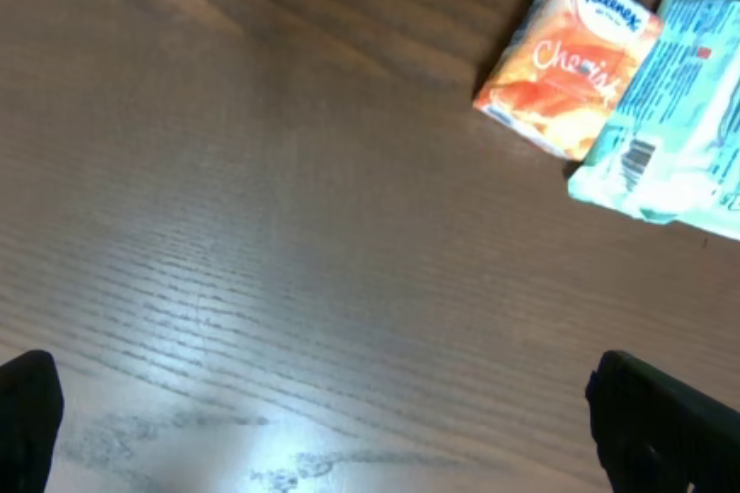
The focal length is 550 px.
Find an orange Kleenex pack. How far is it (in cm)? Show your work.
Position in the image: (586, 36)
Edges: (519, 31), (621, 93)
Span in pixels = √((621 - 519)² + (93 - 31)²) = 119 px
True span ≈ 5.2 cm
Distance = focal length · true span / span in pixels = 550 · 5.2 / 119 = 24.0 cm
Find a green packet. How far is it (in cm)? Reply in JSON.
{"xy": [674, 158], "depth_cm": 24.6}
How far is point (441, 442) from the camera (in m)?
0.29
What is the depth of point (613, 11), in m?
0.24
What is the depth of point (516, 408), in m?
0.29
